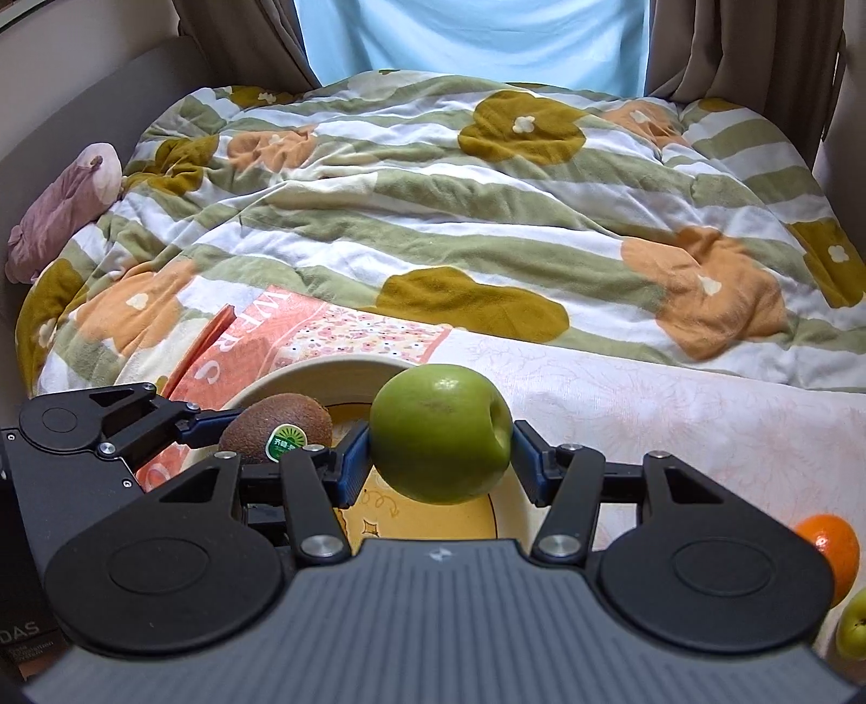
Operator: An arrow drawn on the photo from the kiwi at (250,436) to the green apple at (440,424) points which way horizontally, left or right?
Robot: Right.
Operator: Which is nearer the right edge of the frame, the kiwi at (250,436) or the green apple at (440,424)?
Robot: The green apple.
